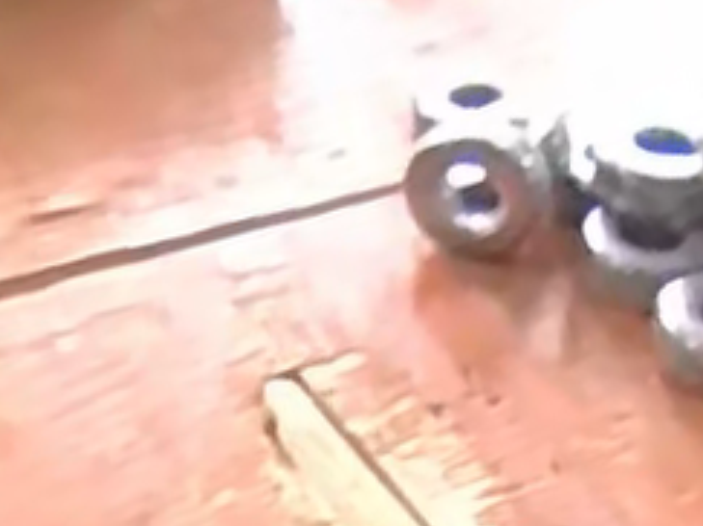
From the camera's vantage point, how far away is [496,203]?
0.67 metres

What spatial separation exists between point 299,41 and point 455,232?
18.4cm

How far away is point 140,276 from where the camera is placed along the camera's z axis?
66.3 centimetres

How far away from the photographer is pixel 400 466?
0.58m

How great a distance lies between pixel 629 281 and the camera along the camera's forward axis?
2.114 ft

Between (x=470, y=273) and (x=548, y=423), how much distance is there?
9.5 cm

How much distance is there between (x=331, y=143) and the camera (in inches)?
29.35

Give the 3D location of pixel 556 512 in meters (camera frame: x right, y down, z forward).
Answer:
(0.063, 0.077, 0.554)

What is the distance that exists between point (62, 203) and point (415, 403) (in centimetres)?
18.6

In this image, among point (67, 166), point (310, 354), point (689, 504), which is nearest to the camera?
point (689, 504)

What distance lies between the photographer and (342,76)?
2.596 feet

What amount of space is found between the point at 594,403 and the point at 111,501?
161mm

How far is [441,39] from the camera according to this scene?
2.725 feet

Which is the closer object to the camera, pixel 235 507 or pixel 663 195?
pixel 235 507

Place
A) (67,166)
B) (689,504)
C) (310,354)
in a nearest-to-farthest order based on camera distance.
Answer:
(689,504)
(310,354)
(67,166)

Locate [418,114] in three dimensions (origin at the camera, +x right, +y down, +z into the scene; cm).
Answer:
(2.8, -6.2, 74.5)

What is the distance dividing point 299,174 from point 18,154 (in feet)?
0.39

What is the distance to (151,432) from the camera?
0.59 metres

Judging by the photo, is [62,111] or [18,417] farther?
[62,111]

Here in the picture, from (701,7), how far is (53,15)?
0.31 metres

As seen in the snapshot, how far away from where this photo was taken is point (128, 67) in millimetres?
818

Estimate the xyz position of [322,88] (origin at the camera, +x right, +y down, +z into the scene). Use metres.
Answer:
(-0.013, -0.076, 0.779)

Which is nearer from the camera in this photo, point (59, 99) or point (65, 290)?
point (65, 290)
